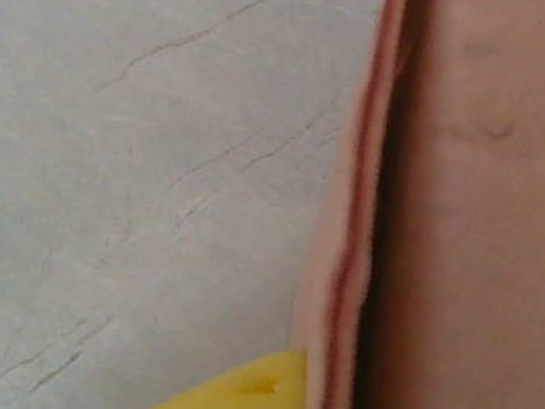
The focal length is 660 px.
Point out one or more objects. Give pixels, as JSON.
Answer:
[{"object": "card", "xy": [370, 237]}]

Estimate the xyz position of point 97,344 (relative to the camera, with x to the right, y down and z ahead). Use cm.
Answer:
(-3.0, 2.4, 12.0)

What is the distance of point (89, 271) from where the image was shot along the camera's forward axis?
0.124 m

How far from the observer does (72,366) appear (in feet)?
0.388

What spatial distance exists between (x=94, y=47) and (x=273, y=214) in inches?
2.01

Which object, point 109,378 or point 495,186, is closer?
point 495,186

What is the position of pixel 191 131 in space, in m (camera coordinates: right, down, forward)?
(-0.017, -0.015, 0.136)

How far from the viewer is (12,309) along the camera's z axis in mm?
119

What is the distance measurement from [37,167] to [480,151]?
0.315ft

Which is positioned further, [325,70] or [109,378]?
[325,70]

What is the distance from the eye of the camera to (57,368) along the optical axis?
0.386 ft

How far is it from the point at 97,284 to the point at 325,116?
0.059m

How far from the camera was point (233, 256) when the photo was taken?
0.130 meters

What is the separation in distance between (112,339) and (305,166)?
51mm

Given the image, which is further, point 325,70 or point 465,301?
point 325,70

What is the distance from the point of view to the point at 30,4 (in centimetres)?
13.7

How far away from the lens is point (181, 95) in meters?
0.138

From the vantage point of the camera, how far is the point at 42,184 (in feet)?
0.415
